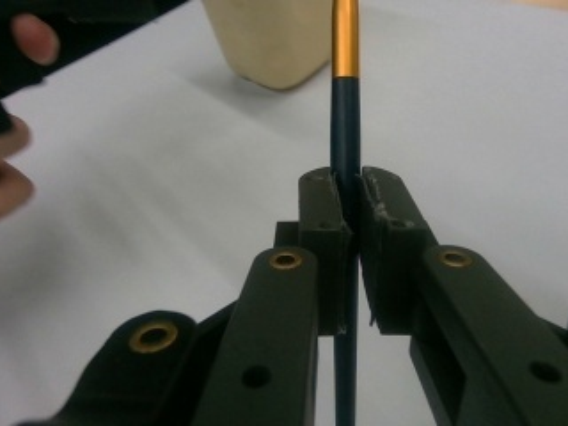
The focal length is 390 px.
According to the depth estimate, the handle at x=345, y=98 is 9.0 centimeters from the camera.
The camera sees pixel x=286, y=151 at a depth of 27.3 centimeters.
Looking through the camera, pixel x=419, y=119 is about 26.2 centimeters away.
